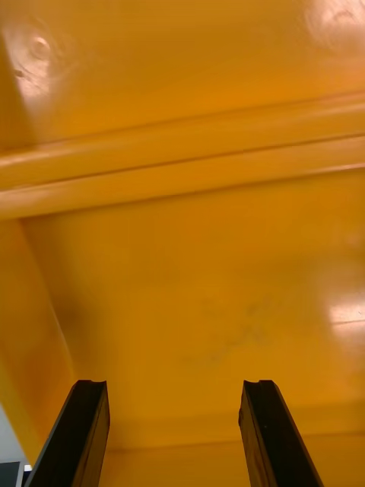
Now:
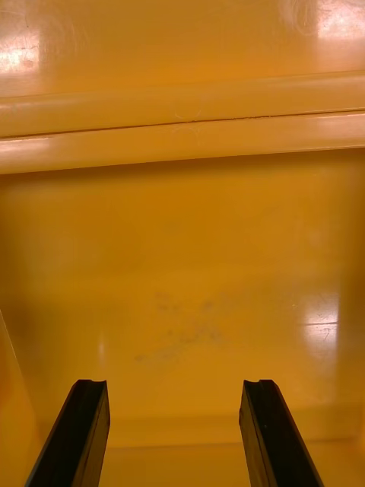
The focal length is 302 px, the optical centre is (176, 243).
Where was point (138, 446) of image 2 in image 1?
[185, 443]
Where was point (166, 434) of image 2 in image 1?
[213, 431]
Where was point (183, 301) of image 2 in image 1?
[227, 305]
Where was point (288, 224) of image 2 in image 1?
[326, 226]
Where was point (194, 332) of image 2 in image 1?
[237, 333]
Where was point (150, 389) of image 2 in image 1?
[196, 389]
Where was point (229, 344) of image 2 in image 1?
[271, 343]
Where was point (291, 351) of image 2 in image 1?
[332, 348]
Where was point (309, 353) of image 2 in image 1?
[350, 349]
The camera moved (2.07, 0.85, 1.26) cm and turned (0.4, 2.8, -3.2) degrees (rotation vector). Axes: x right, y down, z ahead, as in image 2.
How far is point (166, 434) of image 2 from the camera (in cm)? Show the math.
In image 1: (213, 431)
Lens distortion: small
Corrected for the turn = (213, 431) rotated by (-0.4, -2.8, 3.2) degrees = (188, 435)
Disparity in x = 188 − 166 = 22 px
Pixels from centre = 188 − 176 = 12 px
Depth = (focal length × move right − pixels from centre × move ahead) / disparity = (302 × 2.07 − 12 × 1.26) / 22 = (625.14 − 15.12) / 22 = 610.02 / 22 = 27.7 cm
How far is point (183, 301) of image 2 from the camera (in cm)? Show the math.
In image 1: (227, 305)
Lens distortion: small
Corrected for the turn = (227, 305) rotated by (-0.4, -2.8, 3.2) degrees = (208, 309)
Disparity in x = 208 − 183 = 25 px
Pixels from centre = 208 − 176 = 32 px
Depth = (focal length × move right − pixels from centre × move ahead) / disparity = (302 × 2.07 − 32 × 1.26) / 25 = (625.14 − 40.32) / 25 = 584.82 / 25 = 23.4 cm
